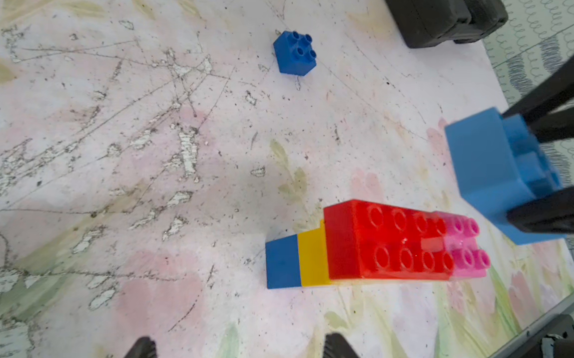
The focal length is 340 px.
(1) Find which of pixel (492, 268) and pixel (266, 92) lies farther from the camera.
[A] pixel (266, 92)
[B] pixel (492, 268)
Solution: [B] pixel (492, 268)
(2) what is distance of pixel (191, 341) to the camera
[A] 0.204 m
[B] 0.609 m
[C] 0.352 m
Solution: [A] 0.204 m
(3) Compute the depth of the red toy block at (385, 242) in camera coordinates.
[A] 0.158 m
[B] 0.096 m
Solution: [A] 0.158 m
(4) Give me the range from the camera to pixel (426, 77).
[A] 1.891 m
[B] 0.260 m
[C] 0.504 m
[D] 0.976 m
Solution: [C] 0.504 m
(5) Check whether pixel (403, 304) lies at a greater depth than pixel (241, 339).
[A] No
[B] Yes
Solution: [B] Yes
